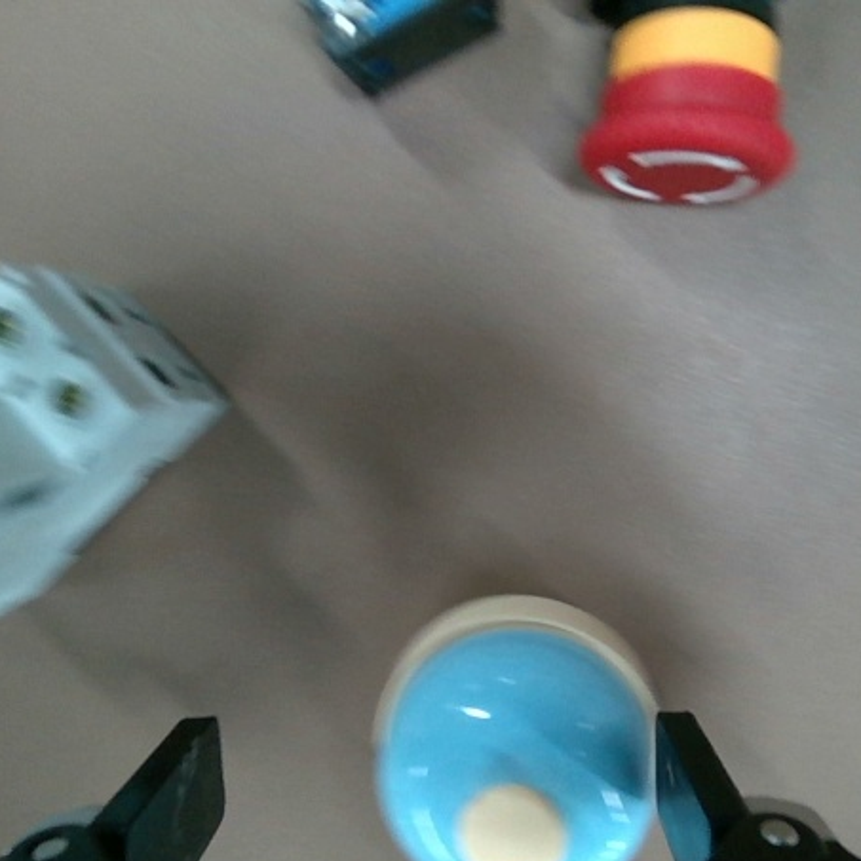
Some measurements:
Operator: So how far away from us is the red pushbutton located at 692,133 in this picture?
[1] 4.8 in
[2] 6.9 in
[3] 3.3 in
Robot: 1
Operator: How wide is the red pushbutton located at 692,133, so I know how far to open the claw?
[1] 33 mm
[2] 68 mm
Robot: 1
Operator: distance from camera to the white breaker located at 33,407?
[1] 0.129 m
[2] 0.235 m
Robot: 1
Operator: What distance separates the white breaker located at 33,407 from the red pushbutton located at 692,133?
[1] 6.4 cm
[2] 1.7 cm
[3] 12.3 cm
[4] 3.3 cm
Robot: 3
